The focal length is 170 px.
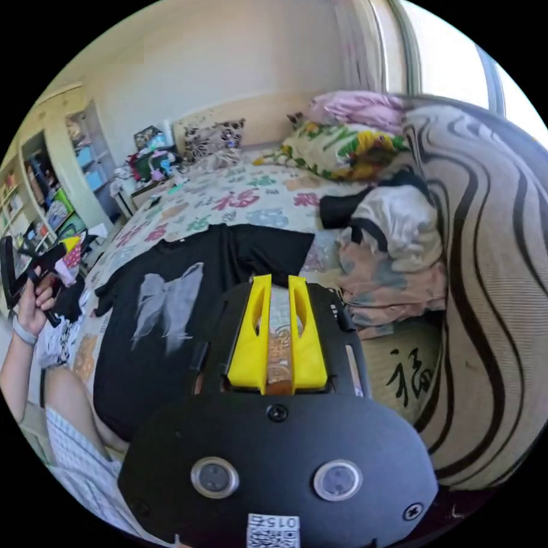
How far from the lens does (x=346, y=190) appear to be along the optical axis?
0.64m

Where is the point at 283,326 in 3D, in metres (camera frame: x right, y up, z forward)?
(0.016, -0.095, 0.303)

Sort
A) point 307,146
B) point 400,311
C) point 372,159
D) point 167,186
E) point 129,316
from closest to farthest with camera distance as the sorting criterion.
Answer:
1. point 400,311
2. point 129,316
3. point 372,159
4. point 307,146
5. point 167,186

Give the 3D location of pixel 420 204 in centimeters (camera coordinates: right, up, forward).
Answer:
(26.9, 13.3, 22.8)

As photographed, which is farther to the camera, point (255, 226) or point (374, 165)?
point (374, 165)

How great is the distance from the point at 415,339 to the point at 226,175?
1251 millimetres

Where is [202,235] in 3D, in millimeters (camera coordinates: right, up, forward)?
(-238, 130, 533)

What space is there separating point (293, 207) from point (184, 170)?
1345 millimetres

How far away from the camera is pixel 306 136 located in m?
0.86

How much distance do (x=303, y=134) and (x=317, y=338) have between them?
1.28 meters

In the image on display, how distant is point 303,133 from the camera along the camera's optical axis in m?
0.92

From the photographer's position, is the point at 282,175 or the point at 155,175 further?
the point at 155,175

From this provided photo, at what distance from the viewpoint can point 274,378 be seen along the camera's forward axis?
0.24 metres

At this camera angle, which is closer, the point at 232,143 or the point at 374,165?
the point at 374,165

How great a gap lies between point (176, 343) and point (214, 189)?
2.718 ft

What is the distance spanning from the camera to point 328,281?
0.36 meters

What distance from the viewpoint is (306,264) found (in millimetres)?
391

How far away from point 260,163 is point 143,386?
4.248 feet

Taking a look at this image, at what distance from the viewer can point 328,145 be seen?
656 mm

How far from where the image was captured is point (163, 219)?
739mm

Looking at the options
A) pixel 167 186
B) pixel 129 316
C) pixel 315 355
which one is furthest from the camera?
pixel 167 186

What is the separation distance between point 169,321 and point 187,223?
439mm

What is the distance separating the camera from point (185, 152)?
1347mm
